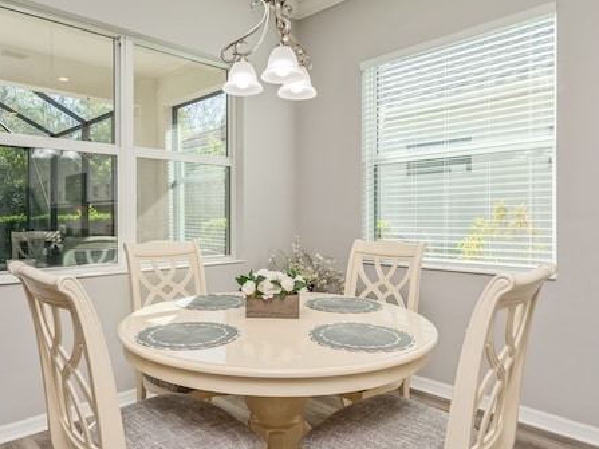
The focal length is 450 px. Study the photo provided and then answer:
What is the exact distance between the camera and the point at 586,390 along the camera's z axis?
2.44 m

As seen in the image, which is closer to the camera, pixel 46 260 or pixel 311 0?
pixel 46 260

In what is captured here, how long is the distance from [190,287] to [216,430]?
5.71ft

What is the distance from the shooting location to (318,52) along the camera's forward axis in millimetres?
3636

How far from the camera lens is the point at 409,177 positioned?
319 centimetres

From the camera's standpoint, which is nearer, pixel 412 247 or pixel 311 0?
pixel 412 247

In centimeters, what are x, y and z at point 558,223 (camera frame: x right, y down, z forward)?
(137, -1, 250)

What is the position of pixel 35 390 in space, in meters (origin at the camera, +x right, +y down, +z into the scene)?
(-1.41, 0.89, 2.35)

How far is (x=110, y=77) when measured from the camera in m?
2.76

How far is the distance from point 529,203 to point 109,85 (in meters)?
2.61

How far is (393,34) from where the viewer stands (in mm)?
3139

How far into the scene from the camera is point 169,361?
1309 millimetres

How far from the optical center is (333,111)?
3.53 meters

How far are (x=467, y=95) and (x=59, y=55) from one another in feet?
8.15

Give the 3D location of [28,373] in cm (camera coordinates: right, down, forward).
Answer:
(-144, 79, 233)

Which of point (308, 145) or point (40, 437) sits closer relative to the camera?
point (40, 437)

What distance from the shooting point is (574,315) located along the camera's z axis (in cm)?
247

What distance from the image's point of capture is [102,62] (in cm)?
273

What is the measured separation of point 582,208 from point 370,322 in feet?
4.59

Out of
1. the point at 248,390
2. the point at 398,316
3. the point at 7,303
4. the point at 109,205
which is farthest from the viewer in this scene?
the point at 109,205

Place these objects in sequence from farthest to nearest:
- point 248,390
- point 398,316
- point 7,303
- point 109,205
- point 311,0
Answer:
point 311,0 → point 109,205 → point 7,303 → point 398,316 → point 248,390

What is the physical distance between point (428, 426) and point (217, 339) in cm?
72

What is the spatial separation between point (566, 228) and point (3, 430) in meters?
3.09
